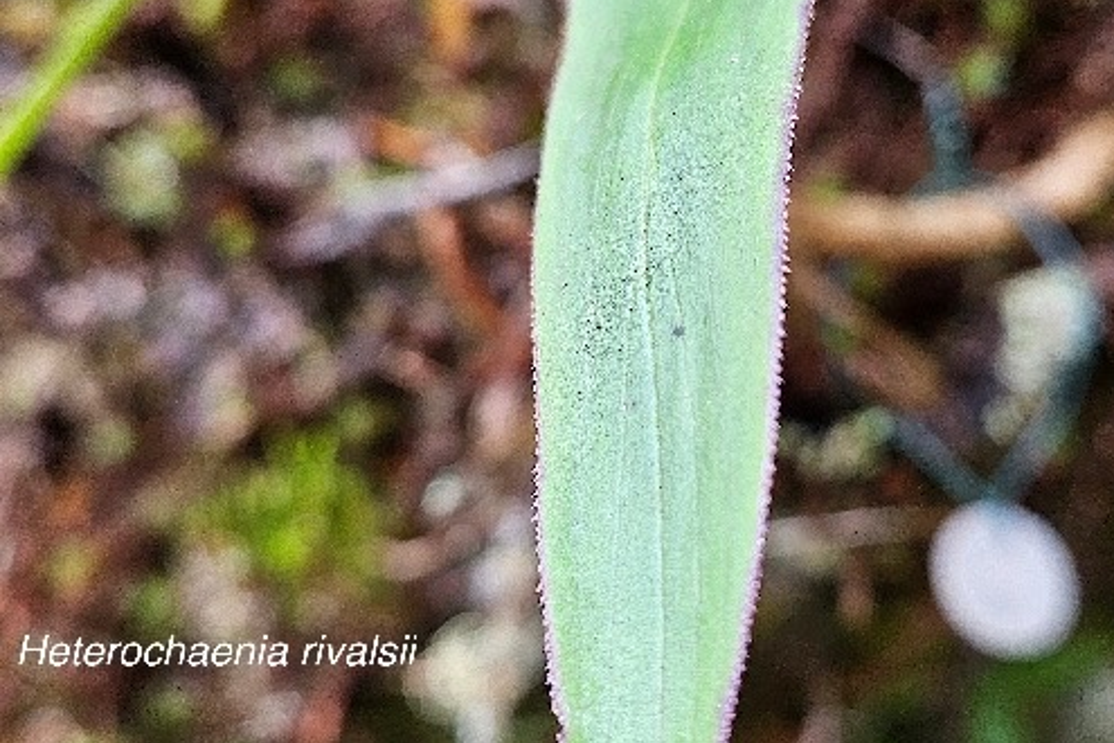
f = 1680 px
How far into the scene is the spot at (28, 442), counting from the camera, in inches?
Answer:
around 13.9 inches
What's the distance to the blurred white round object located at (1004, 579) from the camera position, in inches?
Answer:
around 12.0 inches
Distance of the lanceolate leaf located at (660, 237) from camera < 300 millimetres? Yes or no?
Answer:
yes
